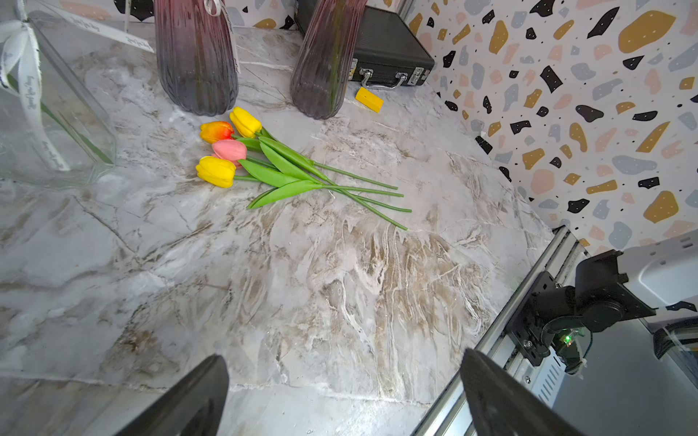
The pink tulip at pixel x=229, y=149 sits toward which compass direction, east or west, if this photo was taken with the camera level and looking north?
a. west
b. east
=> a
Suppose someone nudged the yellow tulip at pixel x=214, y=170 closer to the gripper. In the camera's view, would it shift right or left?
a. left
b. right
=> b
